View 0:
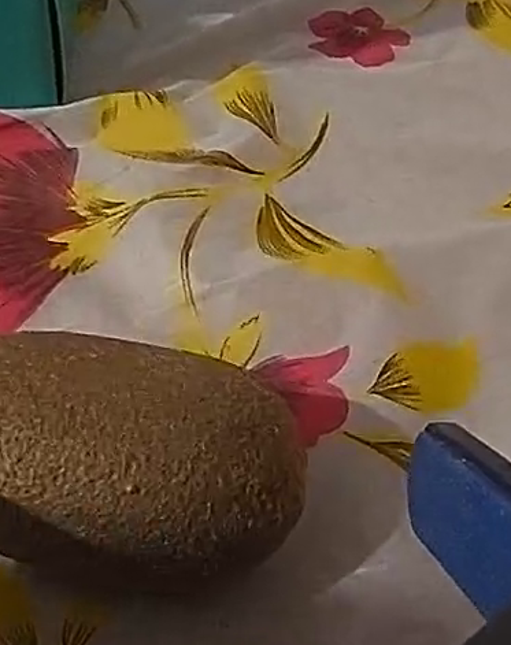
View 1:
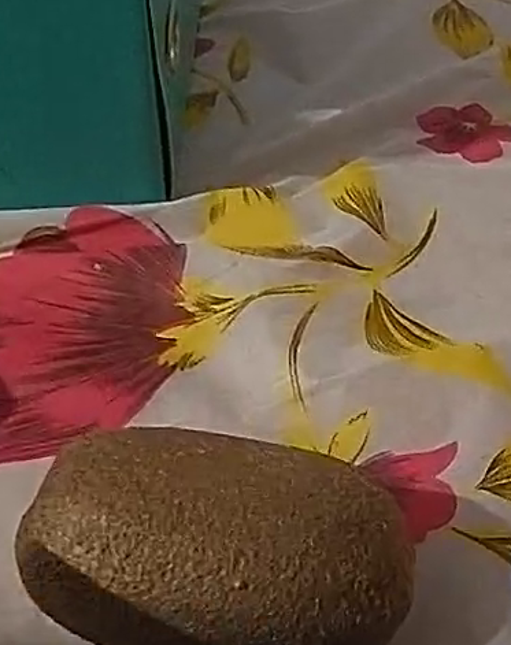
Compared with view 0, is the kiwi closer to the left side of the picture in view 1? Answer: no
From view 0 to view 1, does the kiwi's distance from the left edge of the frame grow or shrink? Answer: grow
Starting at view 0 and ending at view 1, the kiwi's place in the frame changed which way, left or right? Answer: right
